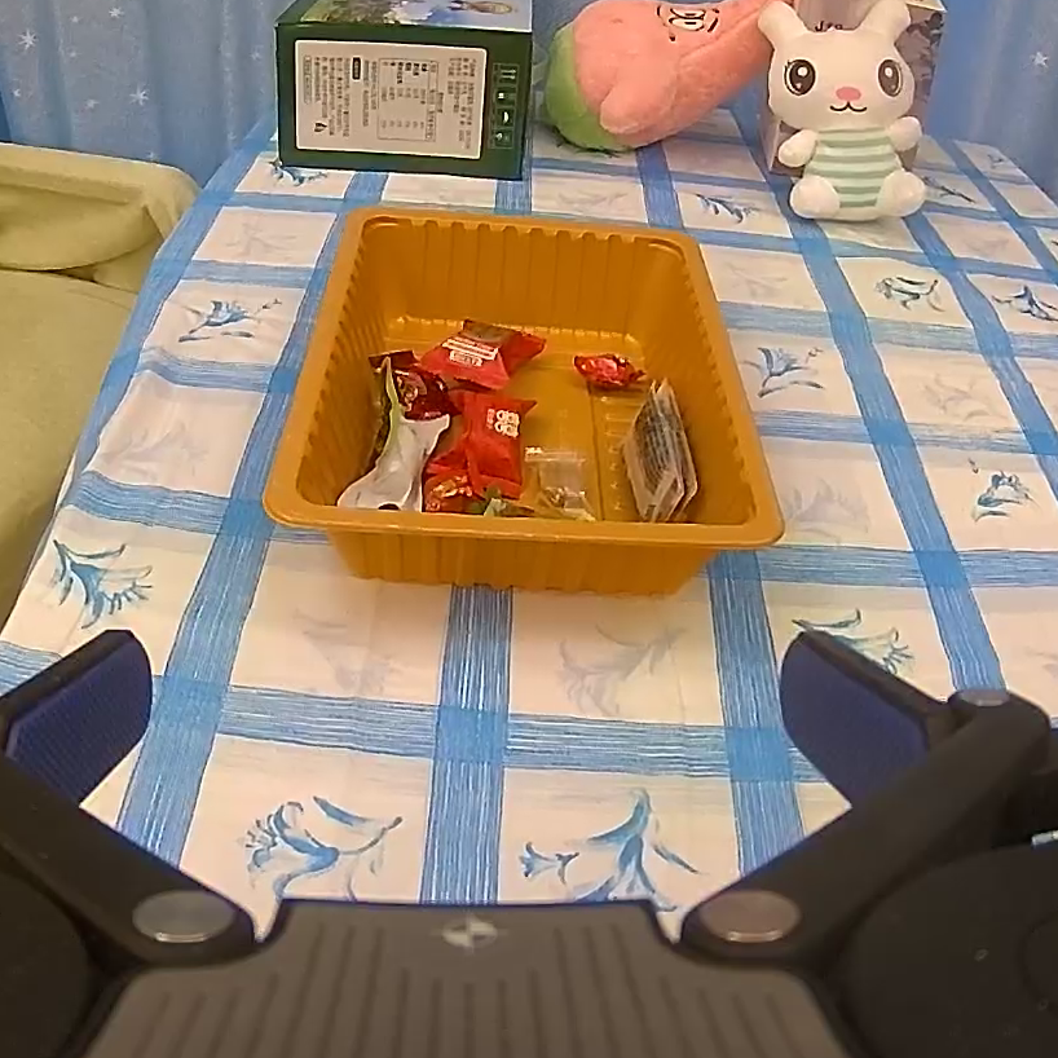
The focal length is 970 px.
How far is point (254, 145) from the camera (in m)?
0.821
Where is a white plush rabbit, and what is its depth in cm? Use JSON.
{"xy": [841, 86], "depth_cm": 70.2}
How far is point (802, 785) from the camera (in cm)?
35.8
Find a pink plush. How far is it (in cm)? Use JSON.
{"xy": [639, 69], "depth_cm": 77.6}
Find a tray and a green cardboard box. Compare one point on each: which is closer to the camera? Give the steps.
Tray: at (625, 290), depth: about 59.9 cm
Green cardboard box: at (402, 62), depth: about 73.0 cm
Comparison: 59.9 < 73.0
Closer to the camera: tray
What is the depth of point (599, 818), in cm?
34.8
